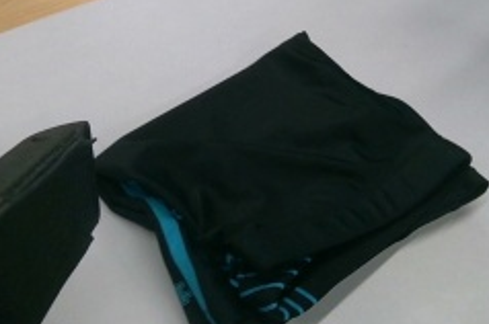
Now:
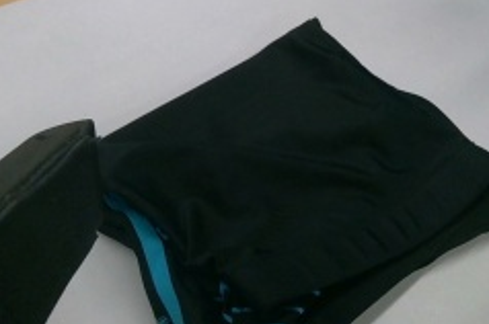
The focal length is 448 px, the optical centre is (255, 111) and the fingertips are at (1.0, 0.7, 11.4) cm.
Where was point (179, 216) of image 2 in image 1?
[190, 200]
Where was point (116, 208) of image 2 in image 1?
[135, 195]
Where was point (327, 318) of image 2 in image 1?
[318, 279]
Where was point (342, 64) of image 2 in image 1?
[327, 71]
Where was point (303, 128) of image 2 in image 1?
[294, 126]
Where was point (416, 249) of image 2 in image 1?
[392, 223]
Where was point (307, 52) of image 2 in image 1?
[297, 61]
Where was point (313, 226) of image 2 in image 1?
[304, 206]
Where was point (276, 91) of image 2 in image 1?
[270, 95]
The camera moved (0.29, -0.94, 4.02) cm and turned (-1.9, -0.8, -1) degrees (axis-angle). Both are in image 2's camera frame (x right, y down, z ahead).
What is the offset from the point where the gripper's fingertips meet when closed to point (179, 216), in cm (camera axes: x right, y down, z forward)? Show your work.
In image 1: (190, 200)
Lens distortion: small
Without the rotation = (190, 200) rotated by (1.9, 0.8, 1) degrees = (195, 183)
Parallax in y = 183 - 216 = -33 px
Pixels from centre = 183 - 111 = 72 px
Depth = (focal length · move down - pixels from centre · move ahead) / parallax = (448 · (-0.94) - 72 · 4.02) / (-33) = (-421.12 - 289.44) / (-33) = -710.56 / (-33) = 21.5 cm
Right of the camera = (x - centre x) · depth / focal length = (179 - 255) · 21.5 / 448 = -3.6 cm
Down from the camera = (y - centre y) · depth / focal length = (216 - 111) · 21.5 / 448 = 5.0 cm
Offset = (right, down, depth) - fingertips = (-3.6, 5.0, 21.5) - (1.0, 0.7, 11.4) = (-4.6, 4.3, 10.1) cm
Between the fingers? no
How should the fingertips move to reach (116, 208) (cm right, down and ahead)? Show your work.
In image 1: (135, 195)
Lens distortion: small
Without the rotation = (135, 195) rotated by (1.9, 0.8, 1) degrees = (141, 177)
Parallax in y = 177 - 208 = -31 px
Pixels from centre = 177 - 111 = 66 px
Depth = (focal length · move down - pixels from centre · move ahead) / parallax = (448 · (-0.94) - 66 · 4.02) / (-31) = (-421.12 - 265.32) / (-31) = -686.44 / (-31) = 22.1 cm
Right of the camera = (x - centre x) · depth / focal length = (116 - 255) · 22.1 / 448 = -6.9 cm
Down from the camera = (y - centre y) · depth / focal length = (208 - 111) · 22.1 / 448 = 4.8 cm
Offset = (right, down, depth) - fingertips = (-6.9, 4.8, 22.1) - (1.0, 0.7, 11.4) = (-7.9, 4.1, 10.7) cm
Between the fingers? no
